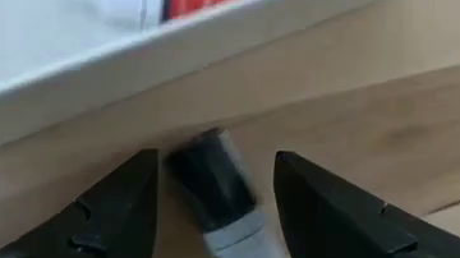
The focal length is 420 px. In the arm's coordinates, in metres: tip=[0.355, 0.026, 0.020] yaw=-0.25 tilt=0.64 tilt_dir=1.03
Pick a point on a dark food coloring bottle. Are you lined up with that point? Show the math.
Dark food coloring bottle: at (217, 201)
Going straight down, the gripper lands at: (223, 171)
Gap right in the image ~ -0.002 m
Gap up in the image ~ -0.008 m
Image right, in the arm's axes = (cos(yaw), sin(yaw)) = (cos(-0.25), sin(-0.25)) = (0.969, -0.247)
Image up, in the arm's axes = (-sin(yaw), cos(yaw)) = (0.247, 0.969)
Move = gap right * image right + gap up * image up = -0.002 * (0.969, -0.247) + (-0.008) * (0.247, 0.969) = (-0.004, -0.007) m
Goal = tip + move = (0.355, 0.026) + (-0.004, -0.007) = (0.351, 0.019) m
Length of the move = sqrt((-0.004)**2 + (-0.007)**2) = 0.008 m
Lined up (within 0.02 m)? 0.008 < 0.02, so yes
